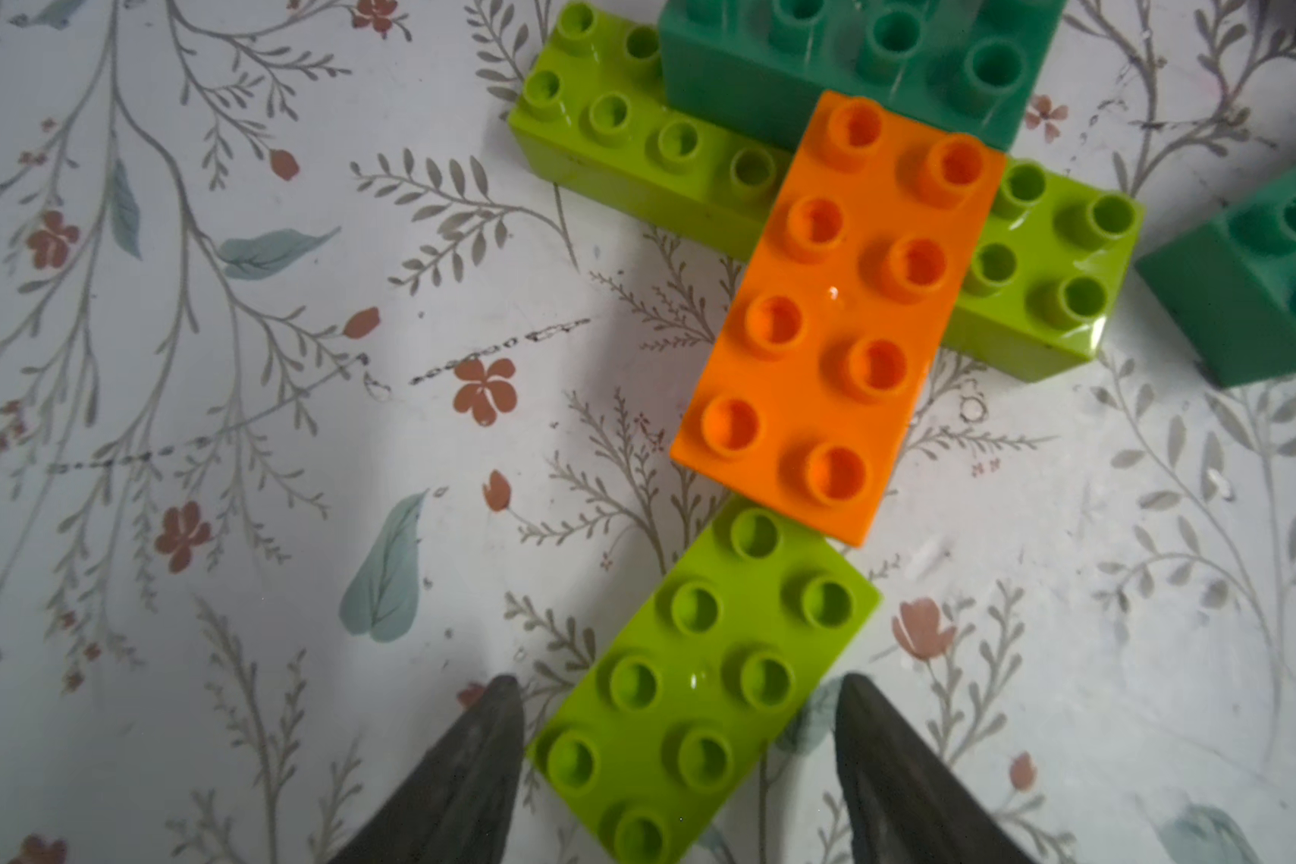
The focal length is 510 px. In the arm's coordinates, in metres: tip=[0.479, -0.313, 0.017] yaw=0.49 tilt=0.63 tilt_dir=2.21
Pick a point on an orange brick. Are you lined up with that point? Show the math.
Orange brick: at (837, 315)
Spot straight below the gripper: (688, 698)
Gap right in the image ≈ 0.026 m
Gap up in the image ≈ 0.062 m
Image right, in the arm's axes = (cos(yaw), sin(yaw)) = (cos(0.49), sin(0.49)) = (0.882, 0.471)
Image up, in the arm's axes = (-sin(yaw), cos(yaw)) = (-0.471, 0.882)
Move = gap right × image right + gap up × image up = 0.026 × (0.882, 0.471) + 0.062 × (-0.471, 0.882) = (-0.006, 0.067) m
Goal = tip + move = (0.479, -0.313) + (-0.006, 0.067) = (0.473, -0.246) m
Length of the move = √((-0.006)² + 0.067²) = 0.067 m
Lined up (within 0.02 m)? 0.067 ≥ 0.02, so no
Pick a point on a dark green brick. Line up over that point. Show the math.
Dark green brick: at (861, 39)
Spot straight below the gripper: (688, 698)
Gap right in the image ≈ 0.033 m
Gap up in the image ≈ 0.109 m
Image right, in the arm's axes = (cos(yaw), sin(yaw)) = (cos(0.49), sin(0.49)) = (0.882, 0.471)
Image up, in the arm's axes = (-sin(yaw), cos(yaw)) = (-0.471, 0.882)
Move = gap right × image right + gap up × image up = 0.033 × (0.882, 0.471) + 0.109 × (-0.471, 0.882) = (-0.022, 0.112) m
Goal = tip + move = (0.479, -0.313) + (-0.022, 0.112) = (0.457, -0.201) m
Length of the move = √((-0.022)² + 0.112²) = 0.114 m
Lined up already (within 0.02 m)? 0.114 ≥ 0.02, so no
